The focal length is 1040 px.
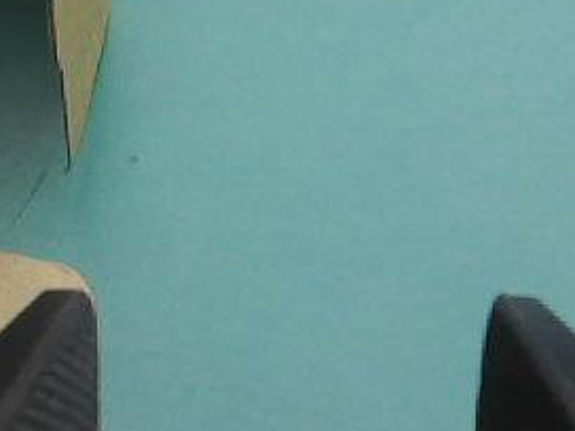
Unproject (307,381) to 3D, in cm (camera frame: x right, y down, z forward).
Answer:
(0.7, 6.0, 39.2)

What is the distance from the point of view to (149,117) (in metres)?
0.42

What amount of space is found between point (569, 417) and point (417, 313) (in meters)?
0.32

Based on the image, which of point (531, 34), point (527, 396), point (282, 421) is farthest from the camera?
point (531, 34)

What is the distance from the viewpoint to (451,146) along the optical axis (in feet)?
1.44

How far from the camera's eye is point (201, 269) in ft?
1.32

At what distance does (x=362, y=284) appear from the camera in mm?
409

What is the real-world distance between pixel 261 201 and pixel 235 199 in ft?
0.03

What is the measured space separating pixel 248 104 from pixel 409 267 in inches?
3.65

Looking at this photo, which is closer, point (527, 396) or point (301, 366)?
point (527, 396)

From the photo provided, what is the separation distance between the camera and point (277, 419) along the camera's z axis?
0.39 m

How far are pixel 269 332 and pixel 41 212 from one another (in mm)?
97

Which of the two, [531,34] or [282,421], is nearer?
[282,421]

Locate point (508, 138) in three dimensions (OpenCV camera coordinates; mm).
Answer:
(94, -33, 443)

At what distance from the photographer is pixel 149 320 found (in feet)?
1.28

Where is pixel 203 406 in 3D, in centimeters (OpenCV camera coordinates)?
(-3.0, 6.7, 38.3)

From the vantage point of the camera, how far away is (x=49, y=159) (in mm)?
405

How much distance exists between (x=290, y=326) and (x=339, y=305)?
2.1 centimetres

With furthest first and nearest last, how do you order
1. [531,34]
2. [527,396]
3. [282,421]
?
[531,34], [282,421], [527,396]

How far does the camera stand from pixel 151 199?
1.338ft

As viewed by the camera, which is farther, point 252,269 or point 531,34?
point 531,34

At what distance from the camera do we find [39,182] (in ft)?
1.31
